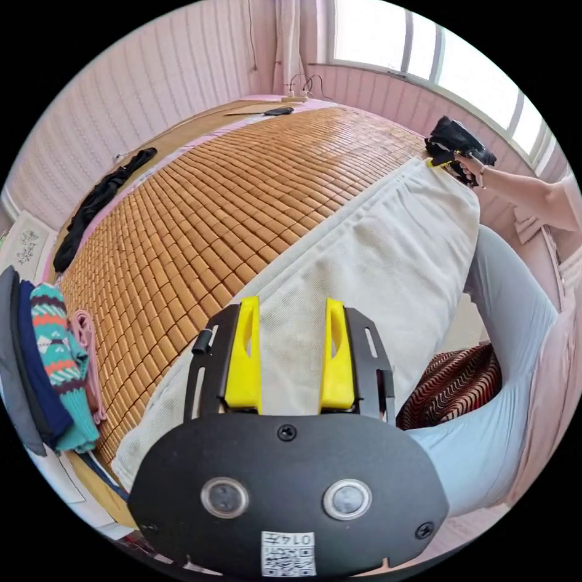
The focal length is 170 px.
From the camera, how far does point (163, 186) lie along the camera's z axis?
1.292 ft

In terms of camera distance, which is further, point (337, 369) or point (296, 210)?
point (296, 210)

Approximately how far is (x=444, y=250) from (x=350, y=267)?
8.35 inches

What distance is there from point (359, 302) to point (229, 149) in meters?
0.615

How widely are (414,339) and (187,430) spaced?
24.4 centimetres

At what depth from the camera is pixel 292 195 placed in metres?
0.330

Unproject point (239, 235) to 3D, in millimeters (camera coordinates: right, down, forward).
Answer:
(-92, -97, 290)

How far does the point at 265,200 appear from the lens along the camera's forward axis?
329mm

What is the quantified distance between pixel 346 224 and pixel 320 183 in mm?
156

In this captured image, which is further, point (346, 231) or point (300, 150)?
point (300, 150)

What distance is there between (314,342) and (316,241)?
14.3cm

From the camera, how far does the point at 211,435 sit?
0.041 metres

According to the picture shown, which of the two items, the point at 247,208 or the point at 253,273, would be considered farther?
the point at 247,208

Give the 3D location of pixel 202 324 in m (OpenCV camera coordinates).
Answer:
(-0.128, 0.047, 0.227)

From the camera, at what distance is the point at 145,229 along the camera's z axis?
0.321m

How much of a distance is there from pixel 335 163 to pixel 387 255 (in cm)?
31.4

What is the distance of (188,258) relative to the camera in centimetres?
27.6

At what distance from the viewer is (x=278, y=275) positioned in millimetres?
219

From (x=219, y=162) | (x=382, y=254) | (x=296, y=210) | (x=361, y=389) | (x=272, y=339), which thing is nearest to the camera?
(x=361, y=389)

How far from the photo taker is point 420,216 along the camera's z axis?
28.1 cm

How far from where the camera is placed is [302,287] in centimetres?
21.8

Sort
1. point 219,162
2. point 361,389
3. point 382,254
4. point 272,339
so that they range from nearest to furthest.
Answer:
1. point 361,389
2. point 272,339
3. point 382,254
4. point 219,162

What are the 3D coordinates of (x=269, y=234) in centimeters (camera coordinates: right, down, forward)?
(-3.7, -9.6, 28.7)
